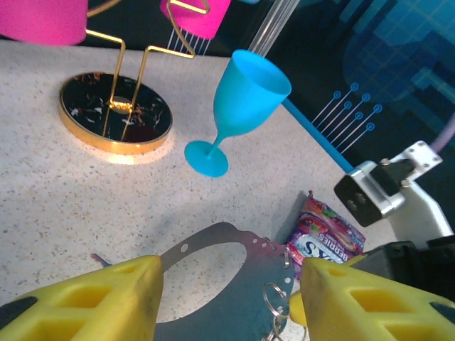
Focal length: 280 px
**Would it be a mistake to describe the blue goblet at (242, 107) as being to the right of the purple sweet packet at (328, 231) in this photo?
A) no B) yes**
B

**Which side edge of the image is the blue goblet at (242, 107) not nearer to than the purple sweet packet at (328, 231), right or left?
A) right B) left**
A

